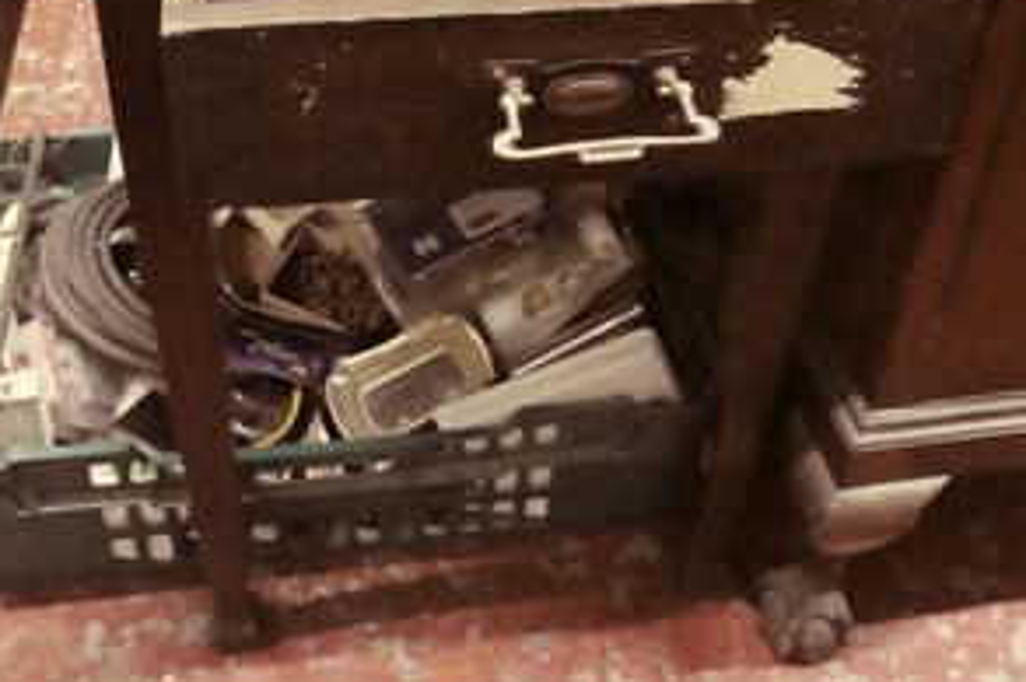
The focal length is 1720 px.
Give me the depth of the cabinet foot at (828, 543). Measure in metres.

1.19m

